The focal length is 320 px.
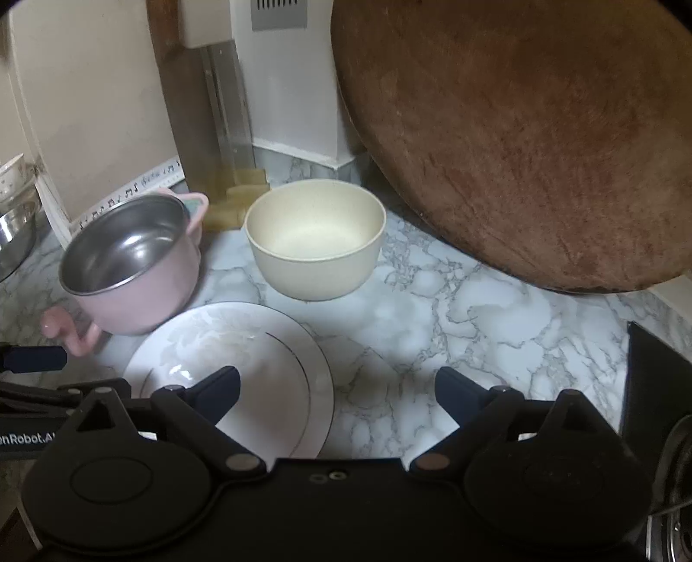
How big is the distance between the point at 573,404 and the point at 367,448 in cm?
14.2

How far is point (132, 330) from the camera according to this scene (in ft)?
0.70

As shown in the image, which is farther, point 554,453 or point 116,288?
point 116,288

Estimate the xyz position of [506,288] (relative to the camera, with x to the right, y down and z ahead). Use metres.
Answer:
(0.159, -0.005, 0.279)

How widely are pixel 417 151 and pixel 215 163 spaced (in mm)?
224

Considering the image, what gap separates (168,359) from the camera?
222 mm

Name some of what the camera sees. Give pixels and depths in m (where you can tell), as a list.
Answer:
- white flowered plate [242,367]
- big round wooden board [519,138]: 0.196 m
- cream bowl [315,237]: 0.312 m

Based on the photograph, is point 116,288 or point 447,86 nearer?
point 116,288

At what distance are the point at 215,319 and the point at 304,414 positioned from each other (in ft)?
0.34

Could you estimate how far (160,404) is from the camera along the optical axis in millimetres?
75

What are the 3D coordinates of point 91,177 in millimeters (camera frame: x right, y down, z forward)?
(-242, -113, 230)

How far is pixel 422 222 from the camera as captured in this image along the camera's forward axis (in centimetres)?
34.0

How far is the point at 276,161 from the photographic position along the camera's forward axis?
0.35 meters

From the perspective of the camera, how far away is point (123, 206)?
24.9cm

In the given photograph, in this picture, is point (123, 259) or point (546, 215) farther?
point (123, 259)

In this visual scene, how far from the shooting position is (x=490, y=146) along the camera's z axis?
215mm

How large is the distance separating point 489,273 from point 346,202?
0.507 ft

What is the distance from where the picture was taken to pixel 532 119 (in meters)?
0.18
